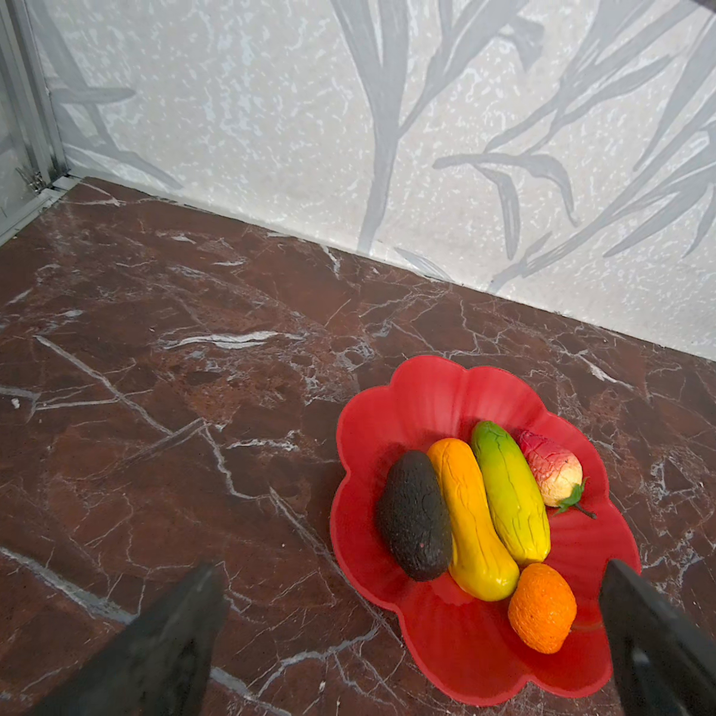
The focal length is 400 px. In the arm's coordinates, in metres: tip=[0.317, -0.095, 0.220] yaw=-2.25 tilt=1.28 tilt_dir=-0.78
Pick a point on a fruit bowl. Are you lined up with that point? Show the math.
Fruit bowl: pixel (469, 652)
Where the gripper would land if lowered straight down: (287, 713)
Offset right in the picture ≈ 0.108 m
Offset up in the picture ≈ 0.029 m
Picture right, in the arm's axes = (cos(yaw), sin(yaw)) = (cos(-2.25), sin(-2.25)) = (-0.628, -0.778)
Picture up, in the arm's axes = (-sin(yaw), cos(yaw)) = (0.778, -0.628)
Move = offset right * picture right + offset up * picture up = 0.108 * (-0.628, -0.778) + 0.029 * (0.778, -0.628) = (-0.045, -0.102) m
Goal = tip + move = (0.317, -0.095) + (-0.045, -0.102) = (0.272, -0.197) m
Length of the move = sqrt((-0.045)^2 + (-0.102)^2) = 0.111 m
Lined up (within 0.02 m)? 0.111 >= 0.02, so no
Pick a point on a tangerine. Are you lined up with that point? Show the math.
Tangerine: pixel (541, 607)
Where the gripper would land if lowered straight down: (287, 713)
Offset right in the picture ≈ 0.149 m
Offset up in the picture ≈ 0.050 m
Picture right, in the arm's axes = (cos(yaw), sin(yaw)) = (cos(-2.25), sin(-2.25)) = (-0.628, -0.778)
Picture up, in the arm's axes = (-sin(yaw), cos(yaw)) = (0.778, -0.628)
Move = offset right * picture right + offset up * picture up = 0.149 * (-0.628, -0.778) + 0.050 * (0.778, -0.628) = (-0.055, -0.147) m
Goal = tip + move = (0.317, -0.095) + (-0.055, -0.147) = (0.262, -0.242) m
Length of the move = sqrt((-0.055)^2 + (-0.147)^2) = 0.157 m
Lined up (within 0.02 m)? 0.157 >= 0.02, so no
